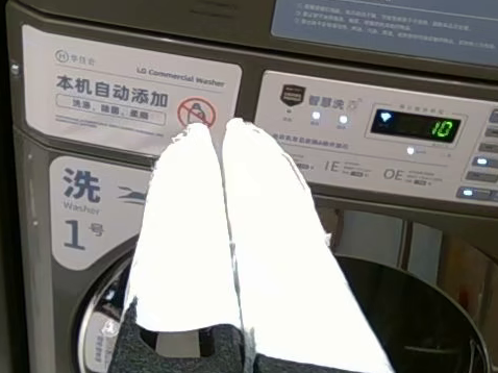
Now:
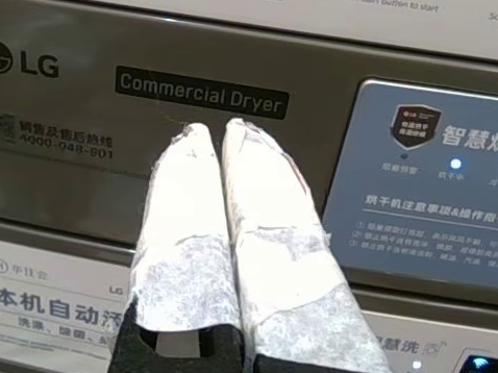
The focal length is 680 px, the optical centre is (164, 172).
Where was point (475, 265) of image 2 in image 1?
[374, 35]
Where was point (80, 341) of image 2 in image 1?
[116, 116]
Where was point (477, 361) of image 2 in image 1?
[383, 114]
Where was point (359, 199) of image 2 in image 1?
out of view
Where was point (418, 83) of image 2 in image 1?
out of view
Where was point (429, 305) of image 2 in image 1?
[348, 69]
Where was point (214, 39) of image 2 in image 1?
out of view
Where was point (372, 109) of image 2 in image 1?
out of view
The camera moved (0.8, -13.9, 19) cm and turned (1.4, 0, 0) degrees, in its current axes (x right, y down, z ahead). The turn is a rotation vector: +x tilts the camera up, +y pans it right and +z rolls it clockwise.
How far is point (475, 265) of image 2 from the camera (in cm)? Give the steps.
Same point in image 1: (374, 35)
Lens distortion: small
Corrected for the turn = (374, 35) rotated by (-1.4, 0, 0) degrees = (373, 52)
Shift in y = 52 − 265 = -213 px
Pixels from centre = 52 − 172 = -120 px
Depth = (focal length × move down − pixels from centre × move ahead) ÷ shift = (680 × (-13.9) − (-120) × 19) ÷ (-213) = (-9452 − (-2280)) ÷ (-213) = -7172 ÷ (-213) = 33.7 cm
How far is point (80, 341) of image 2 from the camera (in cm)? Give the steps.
Same point in image 1: (116, 116)
Lens distortion: small
Corrected for the turn = (116, 116) rotated by (-1.4, 0, 0) degrees = (116, 133)
Shift in y = 133 − 341 = -208 px
Pixels from centre = 133 − 172 = -39 px
Depth = (focal length × move down − pixels from centre × move ahead) ÷ shift = (680 × (-13.9) − (-39) × 19) ÷ (-208) = (-9452 − (-741)) ÷ (-208) = -8711 ÷ (-208) = 41.9 cm
